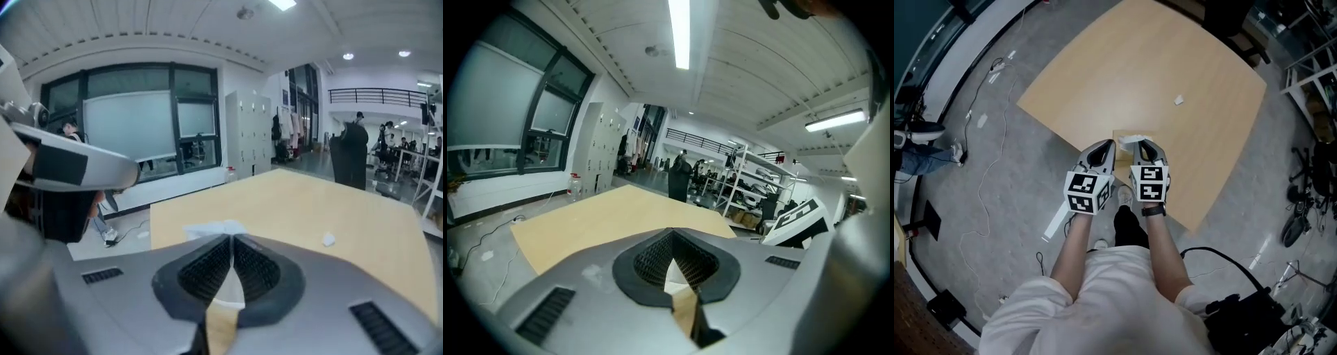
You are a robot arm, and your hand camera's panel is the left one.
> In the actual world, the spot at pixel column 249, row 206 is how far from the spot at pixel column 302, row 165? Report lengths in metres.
Approximately 3.054 m
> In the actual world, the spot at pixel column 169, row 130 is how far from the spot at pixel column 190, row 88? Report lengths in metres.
Approximately 0.969 m
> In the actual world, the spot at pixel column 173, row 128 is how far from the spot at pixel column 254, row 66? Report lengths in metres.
Approximately 2.282 m
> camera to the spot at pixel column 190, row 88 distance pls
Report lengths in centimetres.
Approximately 213.7 cm
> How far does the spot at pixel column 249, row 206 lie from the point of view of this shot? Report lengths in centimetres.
Approximately 50.7 cm
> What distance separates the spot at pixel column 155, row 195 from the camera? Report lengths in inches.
Approximately 79.8 in
